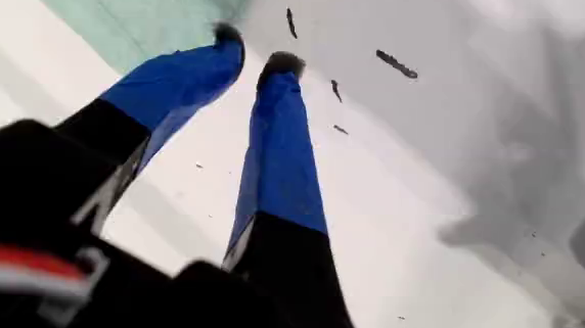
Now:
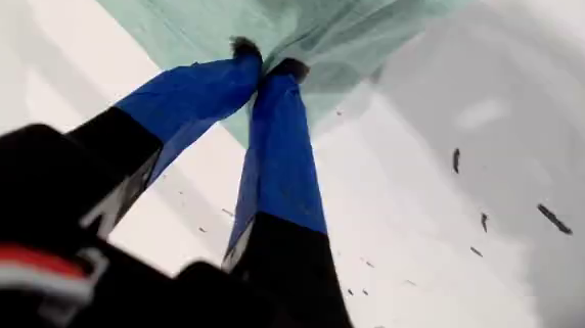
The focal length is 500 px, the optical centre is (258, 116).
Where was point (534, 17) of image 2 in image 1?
out of view
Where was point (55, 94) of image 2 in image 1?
out of view
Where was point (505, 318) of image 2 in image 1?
[405, 217]
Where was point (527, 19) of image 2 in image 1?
out of view
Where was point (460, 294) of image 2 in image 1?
[355, 199]
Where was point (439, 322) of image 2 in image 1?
[349, 241]
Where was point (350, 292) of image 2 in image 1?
hidden
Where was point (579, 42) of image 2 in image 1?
out of view
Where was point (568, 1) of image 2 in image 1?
out of view
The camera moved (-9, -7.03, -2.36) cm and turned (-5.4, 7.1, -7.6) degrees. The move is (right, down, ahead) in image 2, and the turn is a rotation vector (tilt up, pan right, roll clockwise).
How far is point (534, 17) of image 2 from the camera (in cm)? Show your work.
Match in image 1: out of view, so can't triangulate
Depth by eye ≈ 17.9 cm
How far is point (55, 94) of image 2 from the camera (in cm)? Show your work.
Match in image 1: out of view, so can't triangulate
Depth by eye ≈ 34.8 cm
